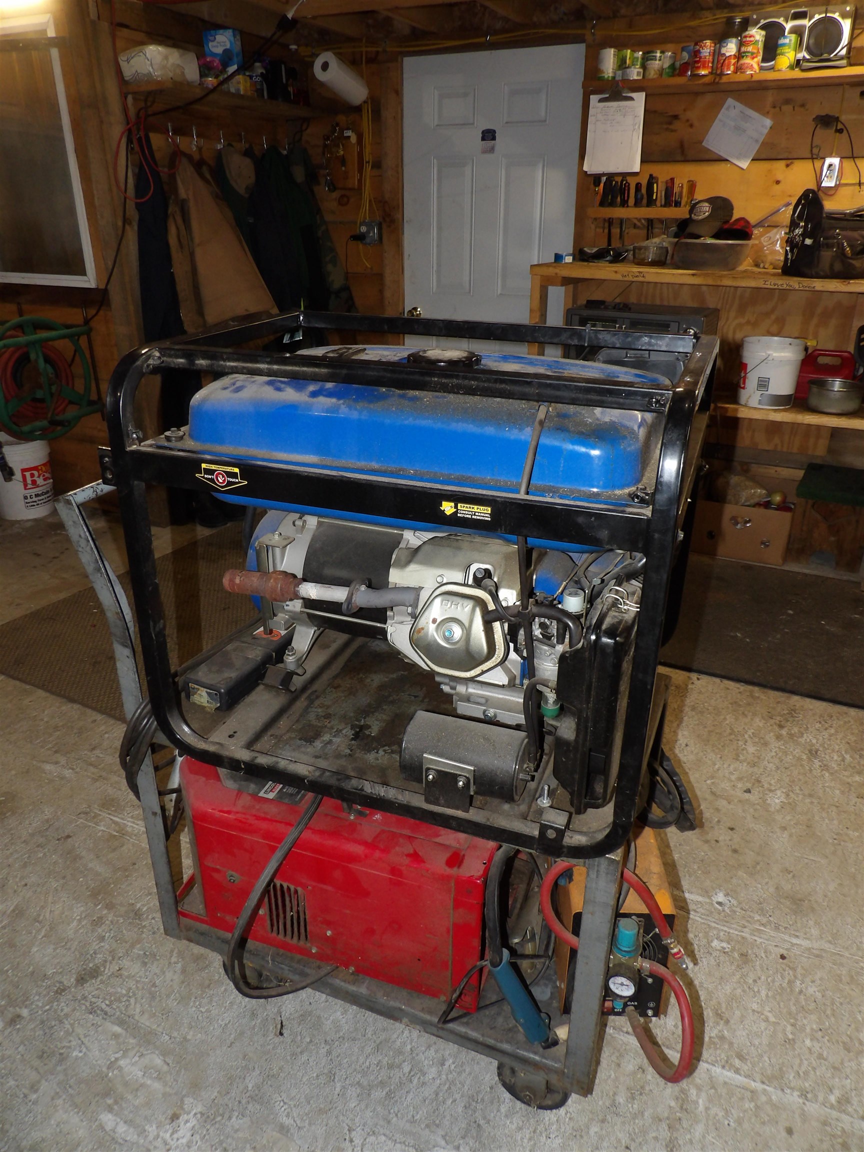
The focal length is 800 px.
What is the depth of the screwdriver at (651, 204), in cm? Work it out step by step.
Edges: (652, 173), (648, 238)
Actual size across the line of sight ≈ 27.8 cm
Size in pixels = sqrt((652 - 648)^2 + (238 - 173)^2) = 65 px
Depth = focal length * actual size / size in pixels = 800 * 27.8 / 65 = 342.2 cm
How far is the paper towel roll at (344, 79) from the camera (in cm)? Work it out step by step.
Edges: (316, 58), (366, 99)
Actual size across the line of sight ≈ 29.9 cm
Size in pixels = sqrt((366 - 316)^2 + (99 - 58)^2) = 65 px
Depth = focal length * actual size / size in pixels = 800 * 29.9 / 65 = 368.0 cm
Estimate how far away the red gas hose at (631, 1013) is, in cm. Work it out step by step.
Edges: (552, 867), (692, 1059)
Actual size across the line of sight ≈ 37.1 cm
Size in pixels = sqrt((692 - 552)^2 + (1059 - 867)^2) = 238 px
Depth = focal length * actual size / size in pixels = 800 * 37.1 / 238 = 124.7 cm
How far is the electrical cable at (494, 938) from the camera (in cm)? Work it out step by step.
Edges: (503, 846), (546, 1047)
Actual size across the line of sight ≈ 33.3 cm
Size in pixels = sqrt((546 - 503)^2 + (1047 - 846)^2) = 206 px
Depth = focal length * actual size / size in pixels = 800 * 33.3 / 206 = 129.3 cm
